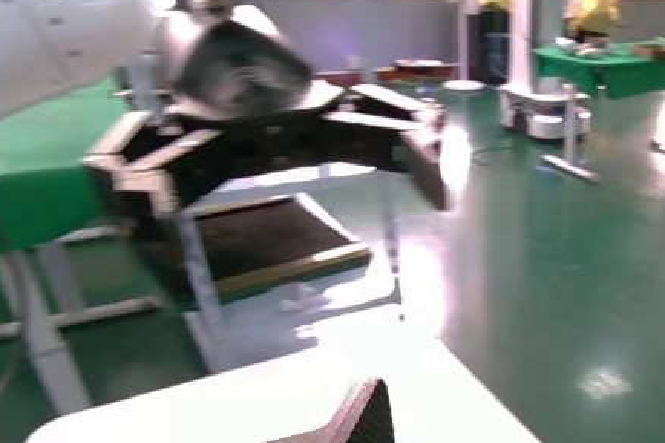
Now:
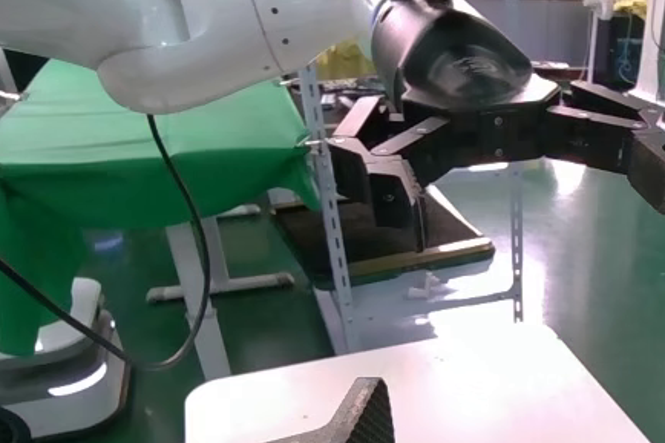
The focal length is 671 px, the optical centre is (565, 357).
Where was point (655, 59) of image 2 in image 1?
[523, 52]
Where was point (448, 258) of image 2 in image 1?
[322, 267]
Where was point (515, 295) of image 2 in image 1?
[397, 298]
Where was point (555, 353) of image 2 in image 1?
[437, 353]
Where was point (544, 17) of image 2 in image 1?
[410, 14]
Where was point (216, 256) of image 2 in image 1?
[66, 286]
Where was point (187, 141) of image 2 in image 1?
[8, 163]
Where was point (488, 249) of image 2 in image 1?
[364, 254]
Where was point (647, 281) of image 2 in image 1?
[535, 273]
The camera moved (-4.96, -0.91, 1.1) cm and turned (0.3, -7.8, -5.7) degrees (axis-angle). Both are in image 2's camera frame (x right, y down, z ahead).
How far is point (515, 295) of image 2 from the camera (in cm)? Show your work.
In image 1: (397, 298)
Lens distortion: small
Without the rotation = (397, 298) rotated by (-0.3, 7.8, 5.7) degrees = (498, 291)
Disparity in x = 498 - 515 = -17 px
Pixels from centre = 498 - 565 = -67 px
Depth = (focal length * move right - pixels from centre * move ahead) / disparity = (671 * (-4.96) - (-67) * 1.1) / (-17) = (-3328.16 - (-73.7)) / (-17) = -3254.46 / (-17) = 191.4 cm
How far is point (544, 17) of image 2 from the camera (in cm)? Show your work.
In image 1: (410, 14)
Lens distortion: small
Without the rotation = (410, 14) rotated by (-0.3, 7.8, 5.7) degrees = (538, 16)
Disparity in x = 538 - 544 = -6 px, too small to triangulate
Estimated depth: about 593.2 cm
